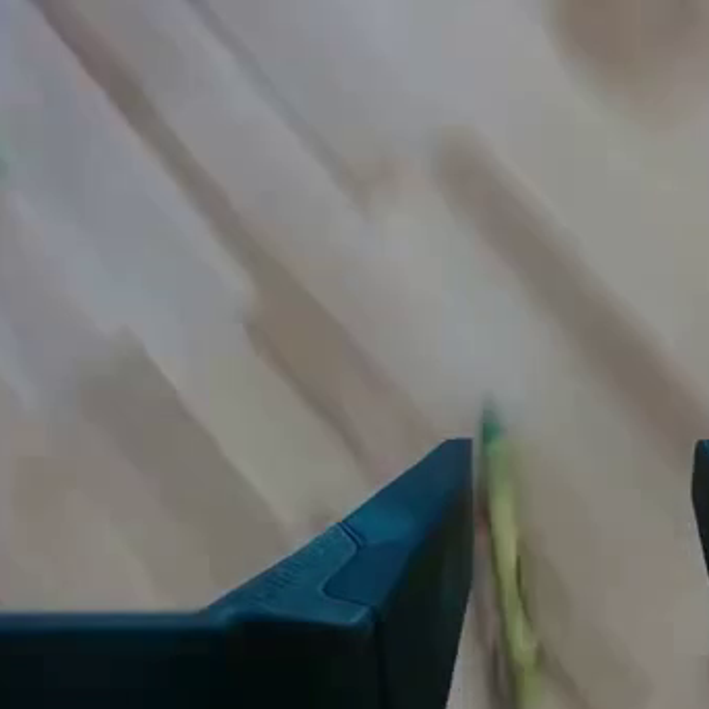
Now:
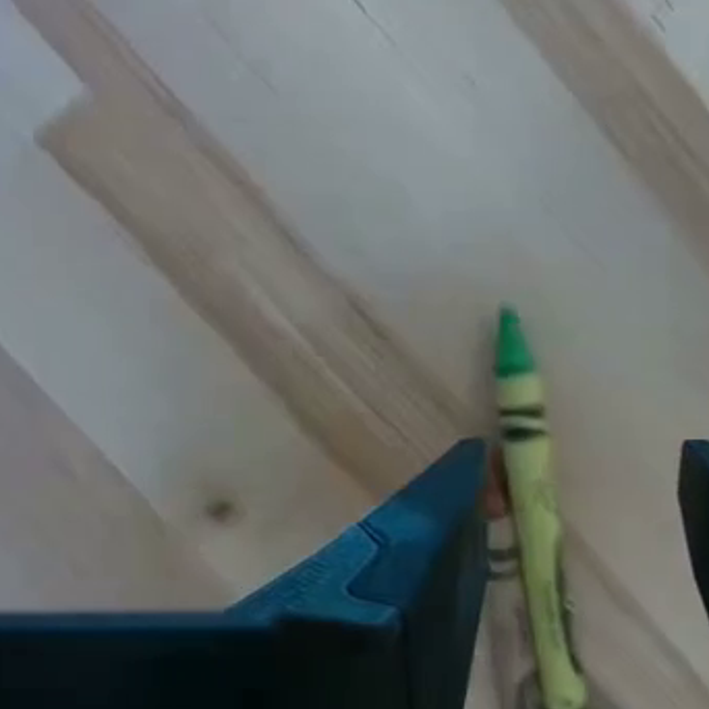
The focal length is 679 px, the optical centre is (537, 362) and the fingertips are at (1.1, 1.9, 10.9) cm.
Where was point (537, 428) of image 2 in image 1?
[507, 473]
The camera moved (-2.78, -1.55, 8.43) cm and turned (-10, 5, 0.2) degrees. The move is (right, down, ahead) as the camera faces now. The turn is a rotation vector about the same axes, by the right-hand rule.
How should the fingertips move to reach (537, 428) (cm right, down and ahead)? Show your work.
Match in image 1: (507, 473)
Lens distortion: small
Without the rotation = (507, 473) rotated by (10, -5, -0.2) degrees = (448, 354)
Shift in x = 448 - 537 = -89 px
Pixels from centre = 448 - 537 = -89 px
Depth = (focal length * move right - pixels from centre * move ahead) / shift = (679 * (-2.78) - (-89) * 8.43) / (-89) = (-1887.62 - (-750.27)) / (-89) = -1137.35 / (-89) = 12.8 cm
Right of the camera = (x - centre x) * depth / focal length = (537 - 537) * 12.8 / 679 = 0.0 cm
Down from the camera = (y - centre y) * depth / focal length = (428 - 362) * 12.8 / 679 = 1.2 cm
From the fingertips = (right, down, depth) - fingertips = (0.0, 1.2, 12.8) - (1.1, 1.9, 10.9) = (-1.1, -0.7, 1.9) cm
Between the fingers? no
